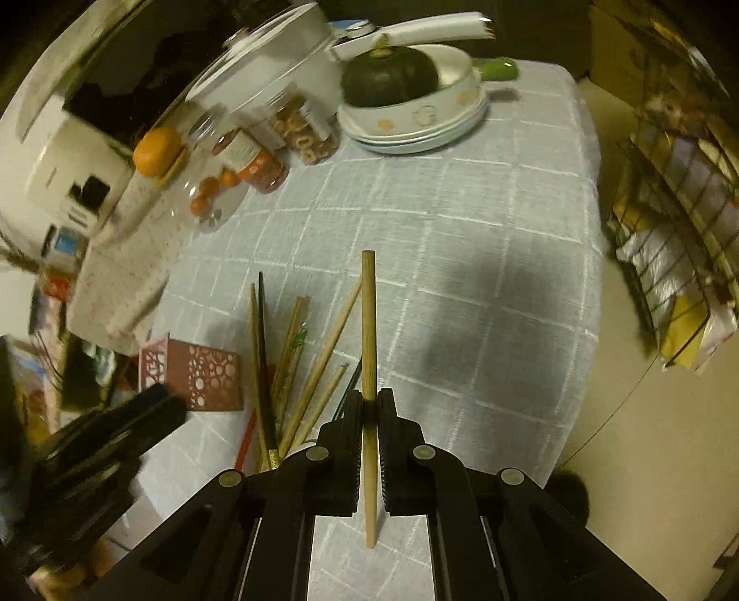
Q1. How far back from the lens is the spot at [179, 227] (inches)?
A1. 22.0 inches

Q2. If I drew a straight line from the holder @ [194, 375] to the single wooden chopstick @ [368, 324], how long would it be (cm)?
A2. 21.2 centimeters

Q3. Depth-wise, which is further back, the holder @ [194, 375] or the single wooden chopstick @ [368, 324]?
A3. the holder

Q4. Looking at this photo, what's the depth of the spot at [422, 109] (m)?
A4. 0.199 meters

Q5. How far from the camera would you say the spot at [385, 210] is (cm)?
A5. 26.5 centimeters

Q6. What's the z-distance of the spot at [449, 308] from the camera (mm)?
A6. 219 millimeters

